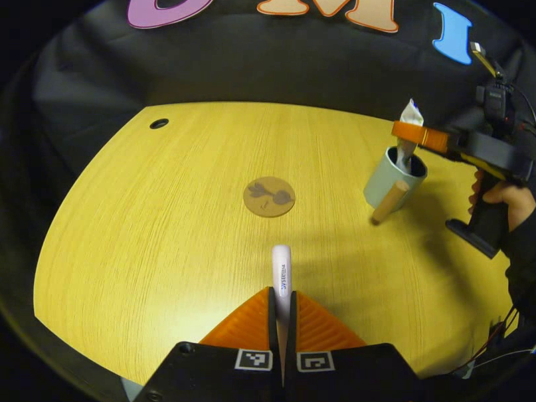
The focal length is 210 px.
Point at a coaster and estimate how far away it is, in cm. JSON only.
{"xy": [269, 197], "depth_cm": 32.3}
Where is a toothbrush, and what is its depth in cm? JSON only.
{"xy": [281, 274], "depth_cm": 14.2}
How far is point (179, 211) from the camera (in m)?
0.29
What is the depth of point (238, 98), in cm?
51.1
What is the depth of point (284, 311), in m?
0.13
